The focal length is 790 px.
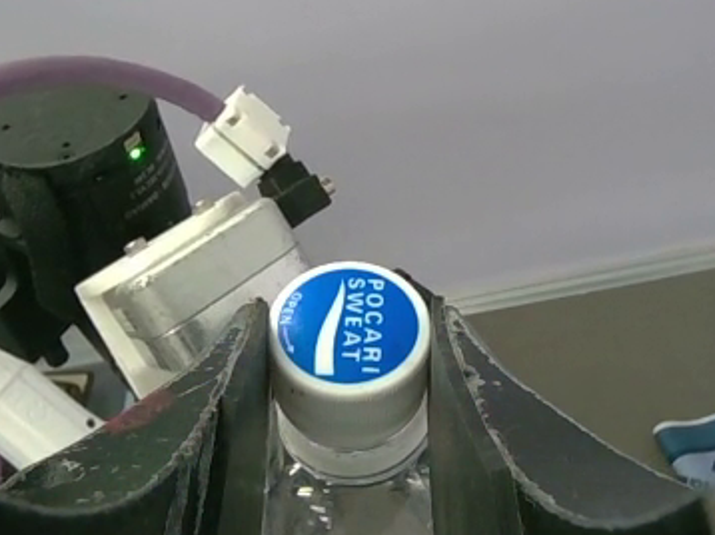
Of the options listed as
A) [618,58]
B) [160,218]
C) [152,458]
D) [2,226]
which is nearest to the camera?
[152,458]

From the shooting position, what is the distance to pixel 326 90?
70.0 cm

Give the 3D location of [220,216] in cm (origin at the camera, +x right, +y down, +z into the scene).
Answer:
(-3.3, -1.3, 19.2)

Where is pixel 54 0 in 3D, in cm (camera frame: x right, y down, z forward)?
(-24.8, -21.9, 63.1)

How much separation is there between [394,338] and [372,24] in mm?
571

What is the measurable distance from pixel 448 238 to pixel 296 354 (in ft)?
2.337

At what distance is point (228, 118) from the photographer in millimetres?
193

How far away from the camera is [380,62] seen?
683mm

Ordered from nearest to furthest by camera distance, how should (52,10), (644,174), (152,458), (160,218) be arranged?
(152,458) < (160,218) < (52,10) < (644,174)

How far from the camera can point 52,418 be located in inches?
20.69

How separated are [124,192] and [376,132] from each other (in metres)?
0.504

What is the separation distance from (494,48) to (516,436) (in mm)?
637

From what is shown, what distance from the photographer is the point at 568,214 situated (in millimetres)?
817

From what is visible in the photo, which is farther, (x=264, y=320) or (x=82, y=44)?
(x=82, y=44)

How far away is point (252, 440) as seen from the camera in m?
0.091

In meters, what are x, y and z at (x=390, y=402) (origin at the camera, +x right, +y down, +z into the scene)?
(0.005, 0.022, 0.129)

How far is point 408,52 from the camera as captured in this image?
67.8cm

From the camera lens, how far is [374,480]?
0.155 m

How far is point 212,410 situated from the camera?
9.5 centimetres

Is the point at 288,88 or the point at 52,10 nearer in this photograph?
the point at 52,10

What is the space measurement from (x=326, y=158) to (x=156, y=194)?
50.3 centimetres

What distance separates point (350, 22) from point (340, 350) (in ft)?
1.873

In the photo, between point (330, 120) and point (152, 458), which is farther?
point (330, 120)
